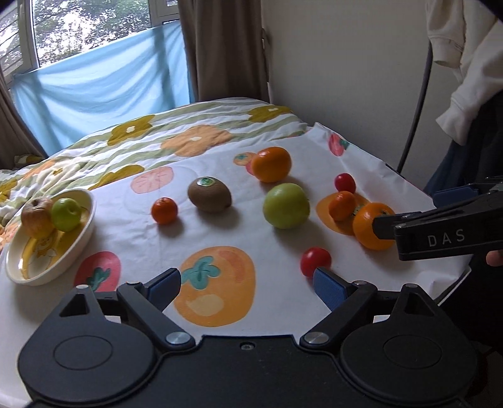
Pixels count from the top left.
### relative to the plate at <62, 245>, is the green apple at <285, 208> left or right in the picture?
right

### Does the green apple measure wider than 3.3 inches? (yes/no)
No.

